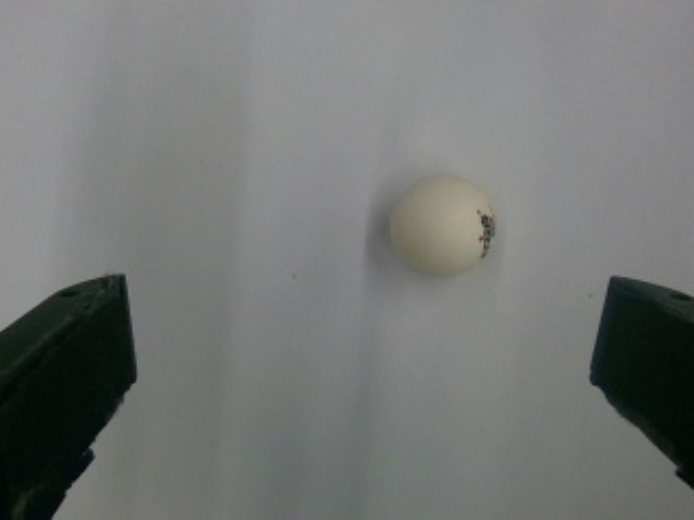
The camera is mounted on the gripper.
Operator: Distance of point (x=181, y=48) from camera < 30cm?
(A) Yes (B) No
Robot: (A)
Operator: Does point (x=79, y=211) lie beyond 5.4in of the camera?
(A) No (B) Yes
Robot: (B)
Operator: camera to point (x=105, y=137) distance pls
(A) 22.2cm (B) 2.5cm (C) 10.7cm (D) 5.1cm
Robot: (A)
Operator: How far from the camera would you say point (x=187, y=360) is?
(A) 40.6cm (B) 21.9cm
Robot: (B)
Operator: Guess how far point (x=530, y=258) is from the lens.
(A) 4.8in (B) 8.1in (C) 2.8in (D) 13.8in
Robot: (B)
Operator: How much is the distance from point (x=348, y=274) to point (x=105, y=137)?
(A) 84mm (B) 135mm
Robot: (B)
